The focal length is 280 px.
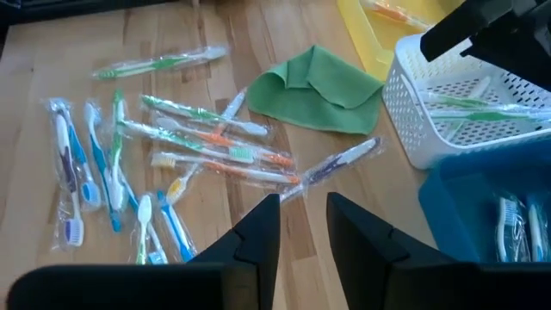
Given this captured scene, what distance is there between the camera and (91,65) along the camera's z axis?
418 mm

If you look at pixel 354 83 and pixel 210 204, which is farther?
pixel 354 83

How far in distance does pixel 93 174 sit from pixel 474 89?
0.510 metres

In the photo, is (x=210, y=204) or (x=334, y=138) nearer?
(x=210, y=204)

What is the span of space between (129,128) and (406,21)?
0.445 m

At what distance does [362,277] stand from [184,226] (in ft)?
0.935

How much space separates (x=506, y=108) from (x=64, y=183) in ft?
1.785

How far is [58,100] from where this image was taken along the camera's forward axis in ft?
1.253

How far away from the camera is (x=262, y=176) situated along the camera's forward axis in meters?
0.339

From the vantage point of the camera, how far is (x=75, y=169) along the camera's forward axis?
0.341 meters

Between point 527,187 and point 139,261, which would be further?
point 527,187

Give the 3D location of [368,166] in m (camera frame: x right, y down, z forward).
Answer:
(0.109, 0.015, 0.348)

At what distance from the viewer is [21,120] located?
38.0cm

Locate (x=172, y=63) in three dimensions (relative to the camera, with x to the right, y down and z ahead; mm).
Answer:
(-163, -138, 418)

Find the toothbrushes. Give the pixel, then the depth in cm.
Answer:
[172,164], 34.7 cm

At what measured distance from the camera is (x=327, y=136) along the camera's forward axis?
1.203 ft

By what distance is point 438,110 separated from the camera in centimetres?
35.1

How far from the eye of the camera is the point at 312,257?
0.305m

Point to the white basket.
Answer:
(455, 108)
